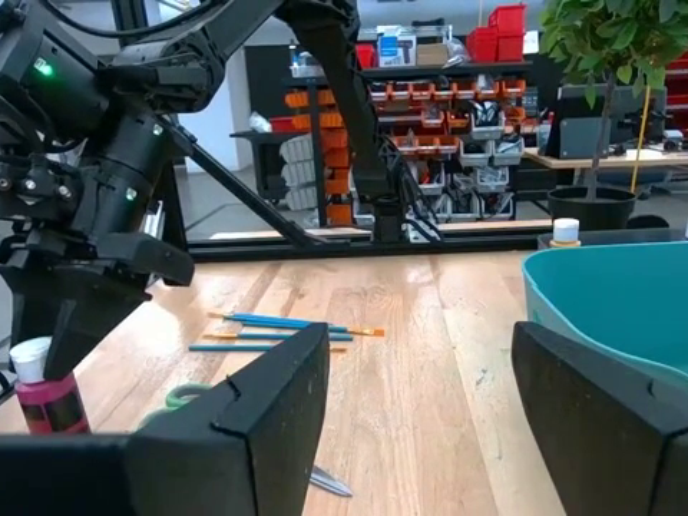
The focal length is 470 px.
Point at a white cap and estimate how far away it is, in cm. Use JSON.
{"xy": [30, 351], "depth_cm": 29.9}
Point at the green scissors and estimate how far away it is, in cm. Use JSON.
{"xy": [323, 480], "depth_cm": 31.3}
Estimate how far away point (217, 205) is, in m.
3.576
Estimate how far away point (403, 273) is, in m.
0.670
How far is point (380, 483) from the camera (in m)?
0.311
